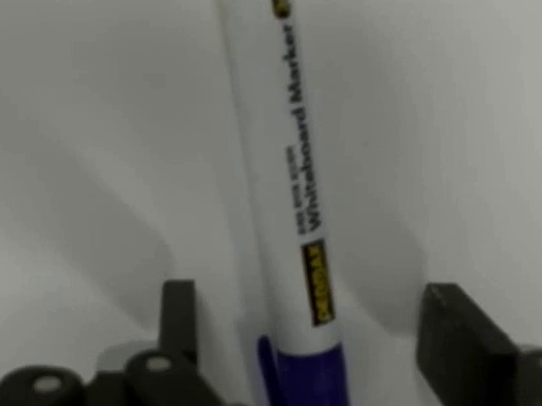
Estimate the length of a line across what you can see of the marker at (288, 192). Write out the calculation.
True size ≈ 1.5 cm
Edges: (251, 197), (318, 189)
Size in the image = √((318 - 251)² + (197 - 189)²) = 67 px
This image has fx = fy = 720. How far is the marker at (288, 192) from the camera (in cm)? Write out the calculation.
Depth = focal length × true size / size in the image = 720 × 1.5 / 67 = 16.1 cm
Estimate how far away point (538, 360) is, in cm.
12.5
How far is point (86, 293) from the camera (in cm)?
17.6
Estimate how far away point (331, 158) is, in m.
0.167
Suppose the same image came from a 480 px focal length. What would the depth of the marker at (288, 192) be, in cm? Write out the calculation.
Depth = focal length × true size / size in the image = 480 × 1.5 / 67 = 10.7 cm
